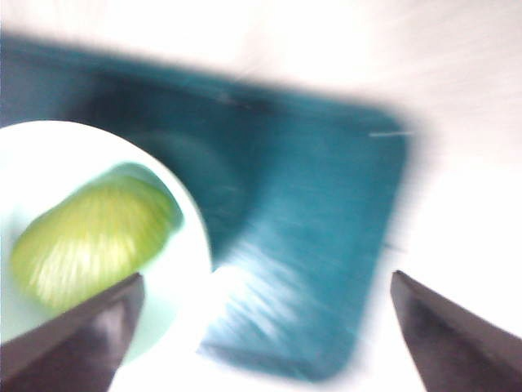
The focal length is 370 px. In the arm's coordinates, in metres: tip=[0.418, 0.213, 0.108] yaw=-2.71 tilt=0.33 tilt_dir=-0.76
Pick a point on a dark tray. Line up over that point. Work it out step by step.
Dark tray: pixel (290, 175)
Where the gripper would land: (286, 240)
Gap right in the image: about 0.002 m
Gap up in the image: about 0.035 m
Image right, in the arm's axes = (cos(yaw), sin(yaw)) = (cos(-2.71), sin(-2.71)) = (-0.908, -0.418)
Image up, in the arm's axes = (-sin(yaw), cos(yaw)) = (0.418, -0.908)
Move = gap right * image right + gap up * image up = 0.002 * (-0.908, -0.418) + 0.035 * (0.418, -0.908) = (0.013, -0.033) m
Goal = tip + move = (0.418, 0.213) + (0.013, -0.033) = (0.431, 0.180) m
Length of the move = sqrt(0.013^2 + (-0.033)^2) = 0.035 m
Already lined up (within 0.02 m)? 0.035 >= 0.02, so no
